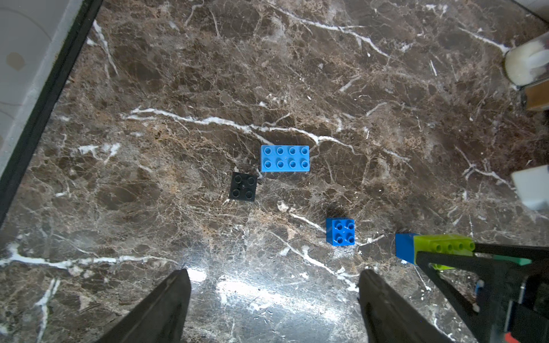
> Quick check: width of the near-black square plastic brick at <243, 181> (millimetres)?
Looks like 31 millimetres.
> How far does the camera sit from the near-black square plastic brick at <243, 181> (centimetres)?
That's 23.7 centimetres.
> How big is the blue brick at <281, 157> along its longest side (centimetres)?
That's around 6.3 centimetres.
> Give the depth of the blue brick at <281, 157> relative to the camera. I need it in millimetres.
I'd estimate 246 millimetres.
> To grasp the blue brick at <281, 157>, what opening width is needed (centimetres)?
3.1 centimetres, roughly.
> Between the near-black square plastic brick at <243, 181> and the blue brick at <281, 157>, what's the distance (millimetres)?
I'd say 56 millimetres.
